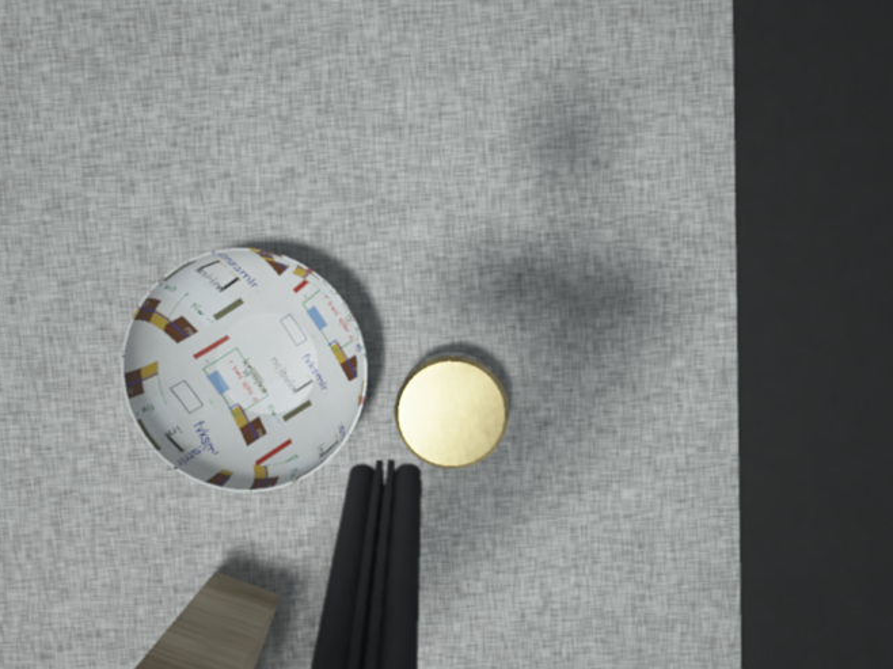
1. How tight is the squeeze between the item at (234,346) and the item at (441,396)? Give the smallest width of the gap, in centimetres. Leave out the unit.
2.3
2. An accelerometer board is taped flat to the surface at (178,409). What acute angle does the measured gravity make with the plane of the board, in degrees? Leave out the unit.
52
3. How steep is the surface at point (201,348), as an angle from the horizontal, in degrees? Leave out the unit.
23
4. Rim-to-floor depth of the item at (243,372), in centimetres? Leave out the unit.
4.5
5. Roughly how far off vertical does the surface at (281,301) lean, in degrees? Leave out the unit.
67
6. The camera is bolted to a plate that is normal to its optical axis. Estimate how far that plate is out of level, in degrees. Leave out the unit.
4
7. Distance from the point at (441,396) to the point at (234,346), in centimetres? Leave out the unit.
17.1
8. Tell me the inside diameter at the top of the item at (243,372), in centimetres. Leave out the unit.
17.0
